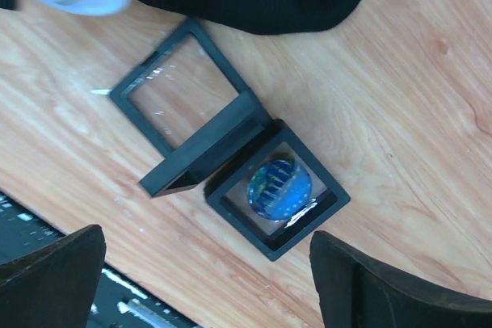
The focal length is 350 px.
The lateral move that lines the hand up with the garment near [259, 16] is one inch to the right.
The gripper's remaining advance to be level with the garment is four inches.
